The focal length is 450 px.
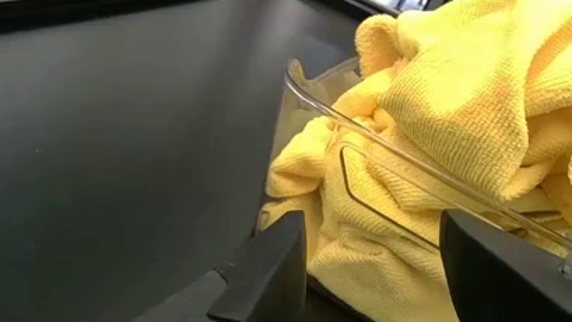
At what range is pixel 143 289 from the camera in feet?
0.765

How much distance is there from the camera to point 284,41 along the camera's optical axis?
1.797ft

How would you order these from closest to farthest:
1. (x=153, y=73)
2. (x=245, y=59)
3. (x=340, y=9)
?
(x=153, y=73) < (x=245, y=59) < (x=340, y=9)

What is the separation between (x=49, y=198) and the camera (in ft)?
0.865

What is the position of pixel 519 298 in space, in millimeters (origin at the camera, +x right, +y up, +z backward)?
(36, -21, -67)

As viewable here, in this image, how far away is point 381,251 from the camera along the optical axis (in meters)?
0.218

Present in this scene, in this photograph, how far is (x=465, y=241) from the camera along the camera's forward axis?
8.6cm

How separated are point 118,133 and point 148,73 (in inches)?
3.70

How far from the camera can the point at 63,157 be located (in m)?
0.292

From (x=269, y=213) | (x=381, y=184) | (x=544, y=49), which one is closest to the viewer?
(x=544, y=49)

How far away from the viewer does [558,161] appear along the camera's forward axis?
0.186 metres

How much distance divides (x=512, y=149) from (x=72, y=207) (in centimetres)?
22.8

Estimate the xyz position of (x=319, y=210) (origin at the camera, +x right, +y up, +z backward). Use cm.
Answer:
(1.9, -2.7, -24.3)

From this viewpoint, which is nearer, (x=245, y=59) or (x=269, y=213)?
(x=269, y=213)

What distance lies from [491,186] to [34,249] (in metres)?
0.218

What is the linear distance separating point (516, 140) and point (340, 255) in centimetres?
10.3

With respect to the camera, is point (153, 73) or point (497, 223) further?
point (153, 73)

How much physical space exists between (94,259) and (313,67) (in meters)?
0.334

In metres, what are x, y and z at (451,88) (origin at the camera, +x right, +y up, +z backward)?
(0.070, 0.031, -0.187)

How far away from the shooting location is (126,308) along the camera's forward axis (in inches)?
8.77

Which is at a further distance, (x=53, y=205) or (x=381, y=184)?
(x=53, y=205)

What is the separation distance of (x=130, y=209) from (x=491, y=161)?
0.200 metres

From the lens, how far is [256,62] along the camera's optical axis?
47.9 centimetres
